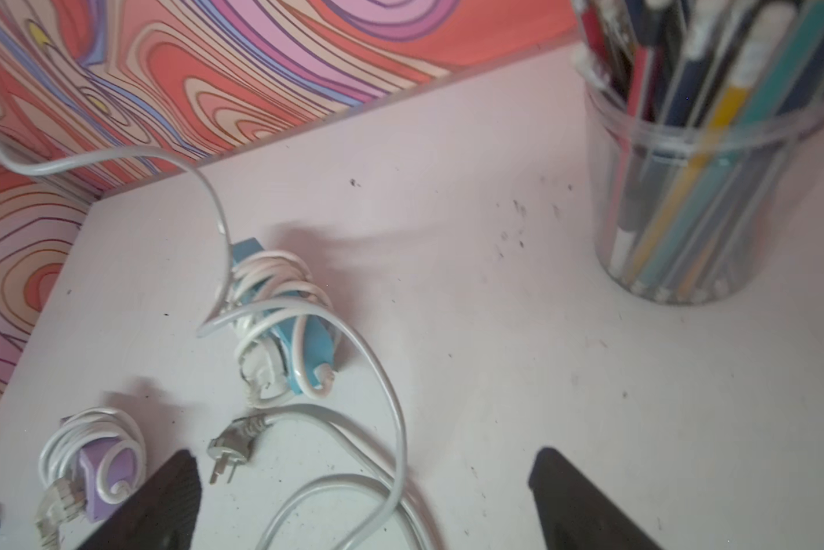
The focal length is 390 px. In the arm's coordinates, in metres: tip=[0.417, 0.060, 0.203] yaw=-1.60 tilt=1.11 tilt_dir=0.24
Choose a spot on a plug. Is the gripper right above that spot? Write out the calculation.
Plug: at (231, 445)
Going straight down, the gripper lands at: (509, 503)
Gap right in the image ≈ -0.214 m
Gap up in the image ≈ 0.038 m
Image right, in the arm's axes = (cos(yaw), sin(yaw)) = (cos(-1.60), sin(-1.60)) = (-0.029, -1.000)
Image up, in the arm's axes = (-sin(yaw), cos(yaw)) = (1.000, -0.029)
Move = gap right * image right + gap up * image up = -0.214 * (-0.029, -1.000) + 0.038 * (1.000, -0.029) = (0.044, 0.213) m
Goal = tip + move = (0.417, 0.060) + (0.044, 0.213) = (0.461, 0.273) m
Distance to move = sqrt(0.044^2 + 0.213^2) = 0.217 m
Lined up (within 0.02 m)? 0.217 >= 0.02, so no
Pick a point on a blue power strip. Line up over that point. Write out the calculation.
Blue power strip: at (283, 319)
Going straight down, the gripper lands at: (509, 503)
Gap right in the image ≈ -0.131 m
Gap up in the image ≈ 0.108 m
Image right, in the arm's axes = (cos(yaw), sin(yaw)) = (cos(-1.60), sin(-1.60)) = (-0.029, -1.000)
Image up, in the arm's axes = (-sin(yaw), cos(yaw)) = (1.000, -0.029)
Move = gap right * image right + gap up * image up = -0.131 * (-0.029, -1.000) + 0.108 * (1.000, -0.029) = (0.112, 0.128) m
Goal = tip + move = (0.417, 0.060) + (0.112, 0.128) = (0.529, 0.188) m
Distance to move = sqrt(0.112^2 + 0.128^2) = 0.170 m
Lined up already (within 0.02 m)? 0.170 >= 0.02, so no
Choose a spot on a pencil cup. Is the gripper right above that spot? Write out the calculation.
Pencil cup: at (699, 173)
Going straight down, the gripper lands at: (509, 503)
Gap right in the image ≈ 0.112 m
Gap up in the image ≈ 0.097 m
Image right, in the arm's axes = (cos(yaw), sin(yaw)) = (cos(-1.60), sin(-1.60)) = (-0.029, -1.000)
Image up, in the arm's axes = (-sin(yaw), cos(yaw)) = (1.000, -0.029)
Move = gap right * image right + gap up * image up = 0.112 * (-0.029, -1.000) + 0.097 * (1.000, -0.029) = (0.094, -0.115) m
Goal = tip + move = (0.417, 0.060) + (0.094, -0.115) = (0.511, -0.055) m
Distance to move = sqrt(0.094^2 + (-0.115)^2) = 0.149 m
Lined up (within 0.02 m)? 0.149 >= 0.02, so no
